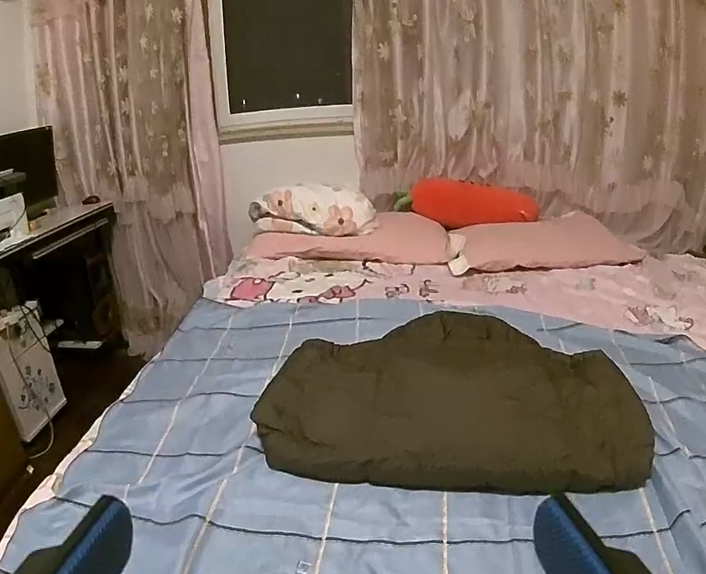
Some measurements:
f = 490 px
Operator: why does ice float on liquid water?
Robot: Ice is less dense than liquid water because its molecules spread into an open crystal structure when it freezes.
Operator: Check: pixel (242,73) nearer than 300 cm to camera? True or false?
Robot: True
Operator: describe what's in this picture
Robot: A bedroom with pink patterned curtains, a bed with pillows and a blue checked cover, a dark folded garment lying on it, and a desk with a monitor on the left.
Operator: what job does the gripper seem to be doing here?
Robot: Folding a garment on a bed.
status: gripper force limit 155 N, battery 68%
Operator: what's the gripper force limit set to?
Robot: The gripper force limit is 155 N.
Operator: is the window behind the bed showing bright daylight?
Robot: No, it's dark outside.
